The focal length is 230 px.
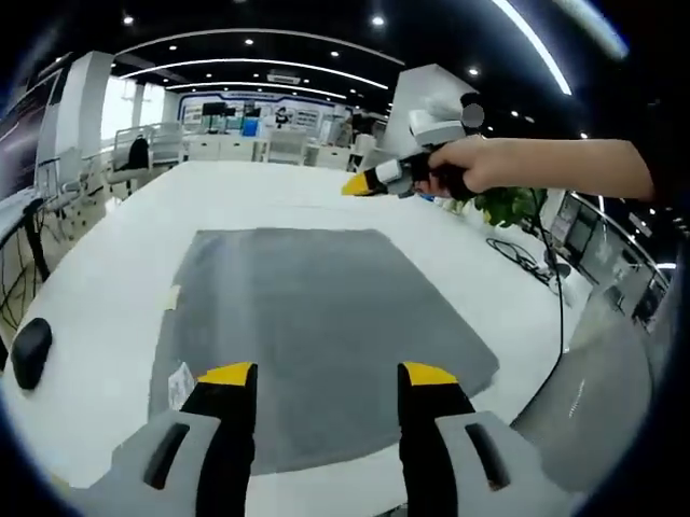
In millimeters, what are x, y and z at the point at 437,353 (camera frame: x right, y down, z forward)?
(109, 103, 223)

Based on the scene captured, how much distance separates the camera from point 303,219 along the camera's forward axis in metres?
0.469

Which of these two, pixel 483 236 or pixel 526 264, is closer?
pixel 526 264

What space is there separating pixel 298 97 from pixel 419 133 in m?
6.330

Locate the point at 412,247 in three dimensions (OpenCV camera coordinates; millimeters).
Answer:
(155, -30, 470)

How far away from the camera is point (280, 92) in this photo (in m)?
4.646

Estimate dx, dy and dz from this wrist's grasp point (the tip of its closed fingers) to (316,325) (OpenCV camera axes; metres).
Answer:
(-0.021, 0.016, 0.103)

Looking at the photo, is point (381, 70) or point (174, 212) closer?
point (174, 212)

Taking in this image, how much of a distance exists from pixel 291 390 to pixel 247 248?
9.05 inches

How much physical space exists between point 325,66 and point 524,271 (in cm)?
549.2

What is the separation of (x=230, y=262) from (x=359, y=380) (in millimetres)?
224

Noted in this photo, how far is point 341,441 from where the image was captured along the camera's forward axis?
130mm

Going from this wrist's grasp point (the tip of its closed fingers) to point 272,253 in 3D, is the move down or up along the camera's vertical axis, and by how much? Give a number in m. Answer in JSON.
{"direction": "up", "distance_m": 0.062}

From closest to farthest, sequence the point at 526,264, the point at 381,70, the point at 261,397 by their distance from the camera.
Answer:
1. the point at 261,397
2. the point at 526,264
3. the point at 381,70

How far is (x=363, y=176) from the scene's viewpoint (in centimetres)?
30.0

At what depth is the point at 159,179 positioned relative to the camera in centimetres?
55.2

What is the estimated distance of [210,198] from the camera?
47.0cm

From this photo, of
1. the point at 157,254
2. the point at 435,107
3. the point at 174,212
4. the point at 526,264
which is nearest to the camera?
the point at 435,107

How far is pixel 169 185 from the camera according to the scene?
1.676 feet

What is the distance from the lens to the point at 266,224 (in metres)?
0.409

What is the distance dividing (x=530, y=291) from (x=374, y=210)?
1.636 ft

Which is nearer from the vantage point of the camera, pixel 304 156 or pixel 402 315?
pixel 402 315

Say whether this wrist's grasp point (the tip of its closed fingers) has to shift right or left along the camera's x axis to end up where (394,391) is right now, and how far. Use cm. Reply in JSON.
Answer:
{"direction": "right", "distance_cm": 5.1}

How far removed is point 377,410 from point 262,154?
2811 millimetres

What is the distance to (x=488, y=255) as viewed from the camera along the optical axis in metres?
0.563

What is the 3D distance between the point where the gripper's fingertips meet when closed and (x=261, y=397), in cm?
8.5

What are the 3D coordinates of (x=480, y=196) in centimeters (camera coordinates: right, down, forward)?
(53.5, -24.6, 72.3)
